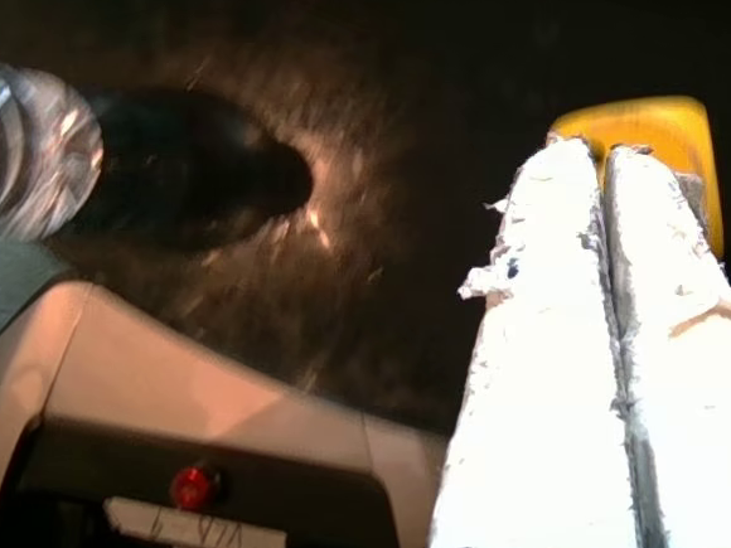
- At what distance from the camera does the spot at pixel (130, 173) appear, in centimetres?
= 36.0
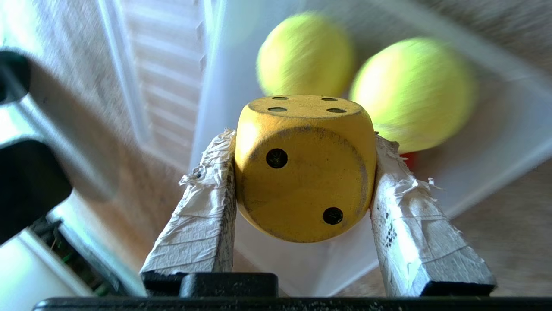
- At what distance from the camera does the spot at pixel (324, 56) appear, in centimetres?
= 18.5
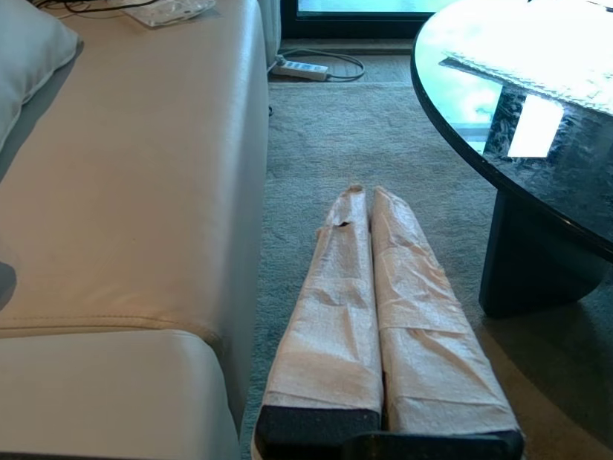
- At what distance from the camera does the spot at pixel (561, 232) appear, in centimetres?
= 46.6
